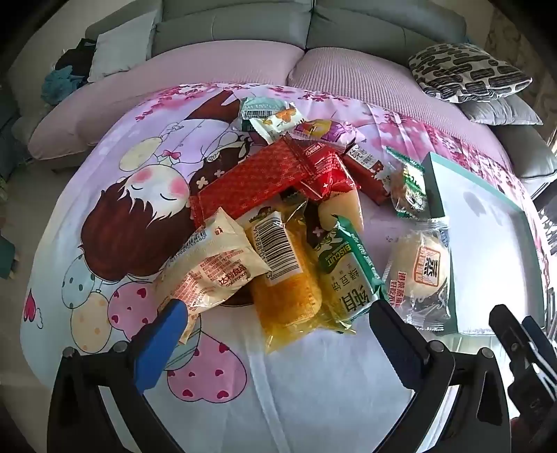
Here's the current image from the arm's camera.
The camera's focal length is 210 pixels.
Operator: How far are the point at column 190, row 180 and the wrappers at column 289, row 272 from each other?
Robot: About 163 mm
Operator: what is distance of the wrappers at column 289, row 272 to the camera
Robot: About 128 mm
Operator: Depth-wise, how much farther is the point at column 168, row 95 than the point at column 173, row 381?
Robot: About 184 mm
Operator: What's the camera's distance to the point at column 382, row 335?
Robot: About 85 mm
